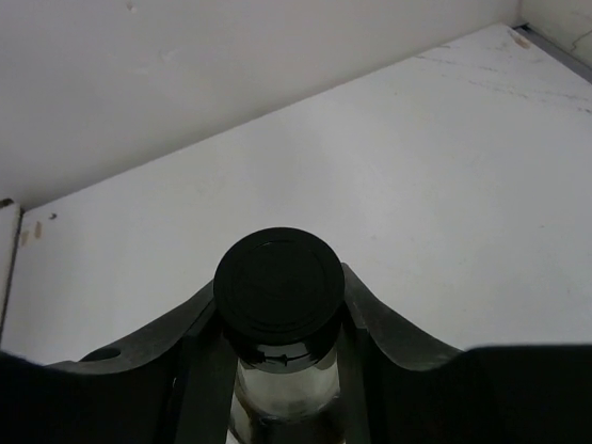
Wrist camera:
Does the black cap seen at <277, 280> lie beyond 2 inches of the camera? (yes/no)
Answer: Yes
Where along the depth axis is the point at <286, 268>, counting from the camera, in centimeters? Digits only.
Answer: 11.1
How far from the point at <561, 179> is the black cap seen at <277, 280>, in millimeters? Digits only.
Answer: 386
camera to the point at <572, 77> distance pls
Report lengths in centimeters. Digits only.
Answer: 46.5
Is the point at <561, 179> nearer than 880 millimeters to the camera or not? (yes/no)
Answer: Yes
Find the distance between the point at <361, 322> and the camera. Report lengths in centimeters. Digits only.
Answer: 9.2
